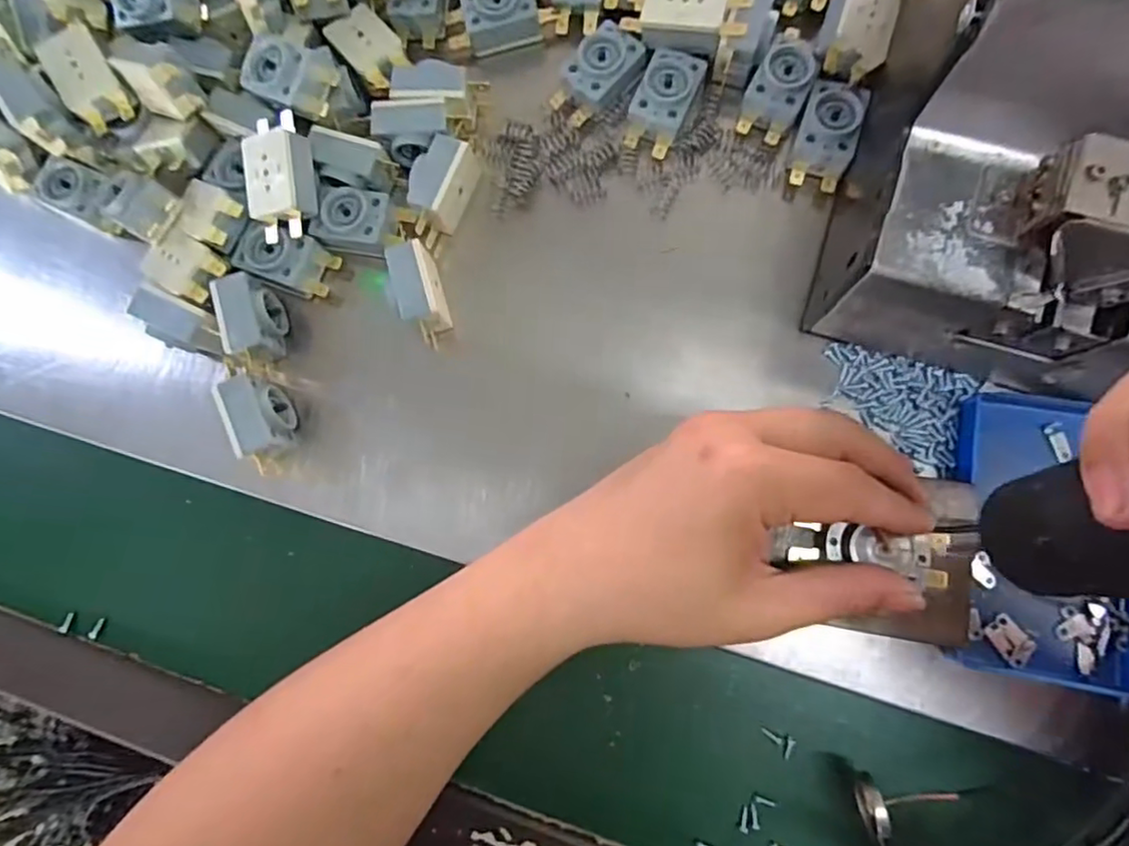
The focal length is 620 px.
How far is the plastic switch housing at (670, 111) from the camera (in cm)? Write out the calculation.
Edges: (697, 57), (653, 158)
True size ≈ 5.3 cm
Size in the image = √((697 - 653)² + (158 - 57)²) = 110 px
Depth = focal length · true size / size in the image = 620 · 5.3 / 110 = 29.9 cm
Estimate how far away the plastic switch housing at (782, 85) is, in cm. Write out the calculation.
Edges: (810, 44), (764, 141)
True size ≈ 5.1 cm
Size in the image = √((810 - 764)² + (141 - 44)²) = 107 px
Depth = focal length · true size / size in the image = 620 · 5.1 / 107 = 29.6 cm
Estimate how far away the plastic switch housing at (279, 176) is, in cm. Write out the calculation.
Edges: (283, 109), (298, 238)
True size ≈ 6.1 cm
Size in the image = √((298 - 283)² + (238 - 109)²) = 130 px
Depth = focal length · true size / size in the image = 620 · 6.1 / 130 = 29.1 cm
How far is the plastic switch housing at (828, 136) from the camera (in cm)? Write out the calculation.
Edges: (832, 81), (799, 186)
True size ≈ 5.2 cm
Size in the image = √((832 - 799)² + (186 - 81)²) = 110 px
Depth = focal length · true size / size in the image = 620 · 5.2 / 110 = 29.3 cm
